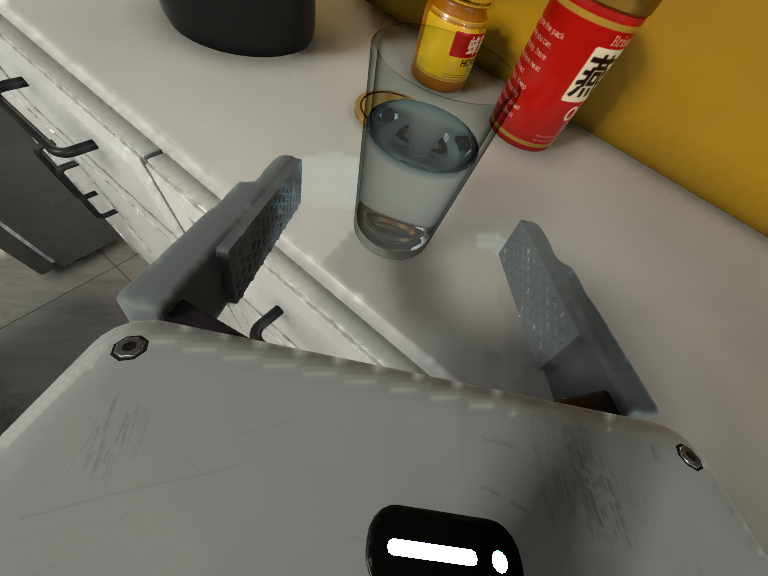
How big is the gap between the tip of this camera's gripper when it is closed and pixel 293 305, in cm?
12.6

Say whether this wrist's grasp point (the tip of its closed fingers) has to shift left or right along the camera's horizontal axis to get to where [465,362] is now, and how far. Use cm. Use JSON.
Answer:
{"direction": "right", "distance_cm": 3.8}

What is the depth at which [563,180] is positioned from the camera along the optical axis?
0.984ft

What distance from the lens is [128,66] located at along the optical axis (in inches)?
9.83

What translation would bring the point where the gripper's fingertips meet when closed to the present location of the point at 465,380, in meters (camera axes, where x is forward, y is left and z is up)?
(0.031, -0.036, -0.093)

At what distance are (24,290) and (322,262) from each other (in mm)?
1565

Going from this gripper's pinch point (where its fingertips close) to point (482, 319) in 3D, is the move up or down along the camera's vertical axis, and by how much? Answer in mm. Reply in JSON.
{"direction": "down", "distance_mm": 59}

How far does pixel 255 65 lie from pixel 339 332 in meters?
0.288

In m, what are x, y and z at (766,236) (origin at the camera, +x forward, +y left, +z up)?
(0.327, -0.434, 0.058)

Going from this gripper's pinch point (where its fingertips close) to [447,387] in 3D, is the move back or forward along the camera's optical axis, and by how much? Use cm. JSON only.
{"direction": "back", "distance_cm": 9.0}

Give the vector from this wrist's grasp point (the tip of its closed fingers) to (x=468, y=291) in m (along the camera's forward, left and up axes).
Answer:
(0.064, -0.048, -0.040)

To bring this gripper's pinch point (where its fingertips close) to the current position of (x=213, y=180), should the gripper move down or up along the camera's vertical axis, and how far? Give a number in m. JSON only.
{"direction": "up", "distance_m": 0.040}

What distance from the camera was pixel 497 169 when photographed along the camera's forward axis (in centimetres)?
28.6

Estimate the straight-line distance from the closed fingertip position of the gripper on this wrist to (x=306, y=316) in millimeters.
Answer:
121

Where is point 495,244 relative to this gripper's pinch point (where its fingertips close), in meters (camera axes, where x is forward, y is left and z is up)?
(0.093, -0.078, -0.002)

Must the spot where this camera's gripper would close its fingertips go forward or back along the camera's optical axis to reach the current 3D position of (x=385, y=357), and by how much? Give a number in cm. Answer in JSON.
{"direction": "forward", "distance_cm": 5.1}

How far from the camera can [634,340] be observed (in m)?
0.213

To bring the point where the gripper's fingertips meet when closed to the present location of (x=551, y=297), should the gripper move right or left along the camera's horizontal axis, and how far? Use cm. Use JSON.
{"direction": "right", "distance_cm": 4.8}

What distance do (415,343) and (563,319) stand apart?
0.307 ft

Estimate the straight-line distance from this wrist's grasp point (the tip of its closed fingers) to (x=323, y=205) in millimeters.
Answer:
98
